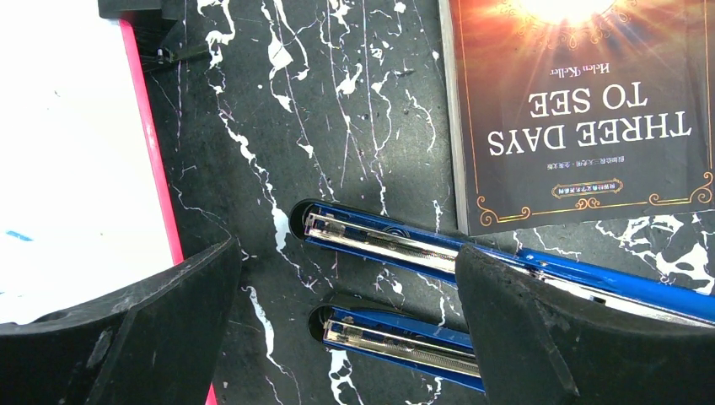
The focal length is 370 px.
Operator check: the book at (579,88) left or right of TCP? Right.
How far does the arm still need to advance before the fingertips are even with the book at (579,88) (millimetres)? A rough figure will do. 97 mm.
